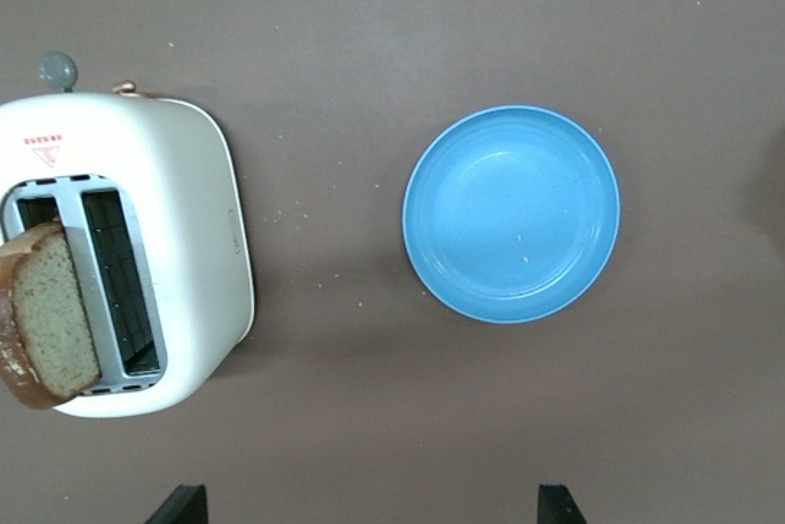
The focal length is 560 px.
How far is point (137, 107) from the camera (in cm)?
36.8
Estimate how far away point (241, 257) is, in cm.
50.2
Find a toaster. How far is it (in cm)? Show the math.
Pixel: (132, 169)
Edges: (83, 93), (147, 411)
Span in pixels = √((147 − 83)² + (411 − 93)²) = 324 px
Physical span ≈ 21.6 cm
Depth = focal length × physical span / span in pixels = 560 × 21.6 / 324 = 37.3 cm
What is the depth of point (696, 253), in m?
0.547
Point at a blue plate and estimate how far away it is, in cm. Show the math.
Pixel: (512, 198)
Edges: (403, 214), (619, 214)
Span in pixels = 619 − 403 = 216 px
Physical span ≈ 19.9 cm
Depth = focal length × physical span / span in pixels = 560 × 19.9 / 216 = 51.6 cm
